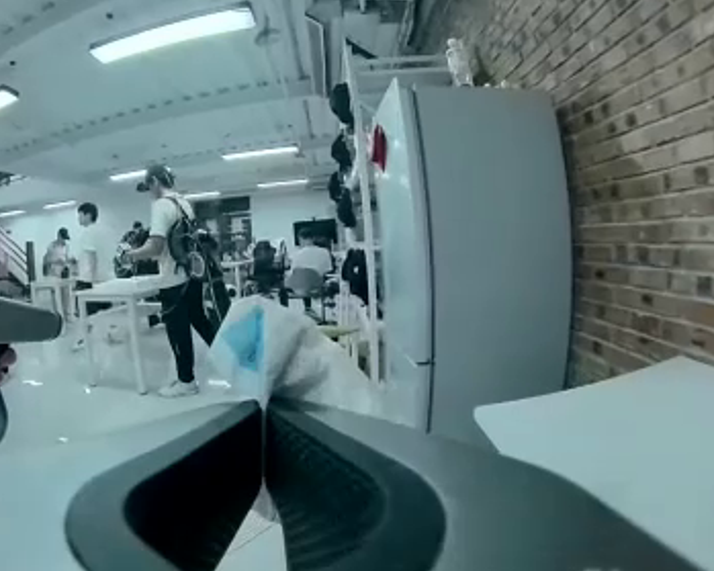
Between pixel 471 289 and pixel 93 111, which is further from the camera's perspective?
pixel 93 111

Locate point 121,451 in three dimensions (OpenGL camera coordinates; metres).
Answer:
(-0.056, -0.045, -0.060)

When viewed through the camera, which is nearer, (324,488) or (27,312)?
(324,488)

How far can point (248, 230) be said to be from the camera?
361.3cm

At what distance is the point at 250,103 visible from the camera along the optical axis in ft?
9.465

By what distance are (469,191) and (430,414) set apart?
675 millimetres

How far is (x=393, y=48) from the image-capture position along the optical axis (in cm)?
205.3

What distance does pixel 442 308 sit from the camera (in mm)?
924

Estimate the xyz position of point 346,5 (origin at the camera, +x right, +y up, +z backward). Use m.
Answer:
(0.046, 1.923, -1.691)

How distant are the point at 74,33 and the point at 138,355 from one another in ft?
8.583

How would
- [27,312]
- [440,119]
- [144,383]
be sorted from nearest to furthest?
[27,312] → [440,119] → [144,383]

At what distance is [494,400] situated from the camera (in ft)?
3.258

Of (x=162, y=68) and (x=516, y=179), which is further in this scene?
(x=162, y=68)

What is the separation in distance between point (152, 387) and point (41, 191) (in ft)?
11.219

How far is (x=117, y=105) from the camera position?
7.989 ft

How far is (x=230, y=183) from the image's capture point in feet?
11.119

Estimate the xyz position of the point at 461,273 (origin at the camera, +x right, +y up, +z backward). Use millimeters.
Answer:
(303, 32, -916)

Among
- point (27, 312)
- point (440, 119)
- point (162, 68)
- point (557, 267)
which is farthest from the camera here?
point (162, 68)

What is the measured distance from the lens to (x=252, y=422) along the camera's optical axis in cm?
9.9

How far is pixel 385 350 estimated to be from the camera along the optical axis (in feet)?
4.527

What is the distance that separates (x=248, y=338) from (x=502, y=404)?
597mm

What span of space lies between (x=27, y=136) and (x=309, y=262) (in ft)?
13.785

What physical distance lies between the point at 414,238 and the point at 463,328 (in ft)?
0.997
